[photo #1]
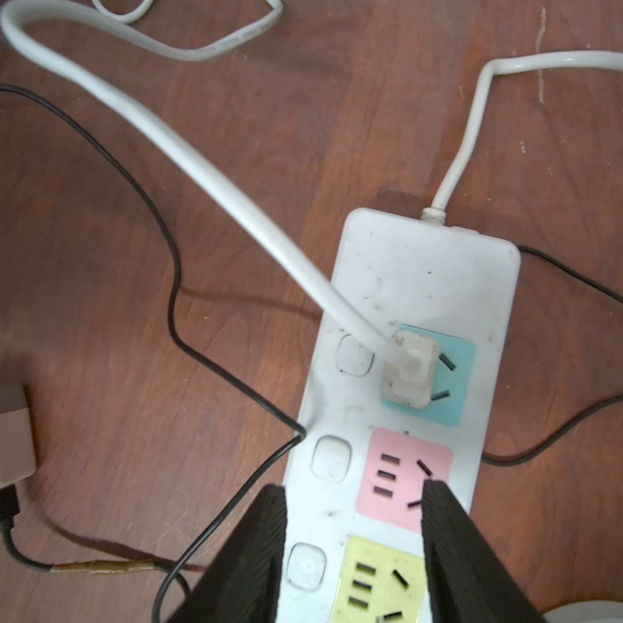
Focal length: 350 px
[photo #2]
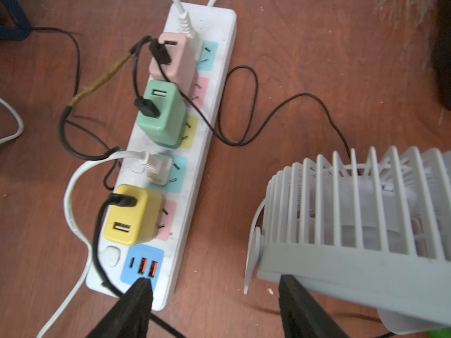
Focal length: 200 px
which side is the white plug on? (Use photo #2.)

left

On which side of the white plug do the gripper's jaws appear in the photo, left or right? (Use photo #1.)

left

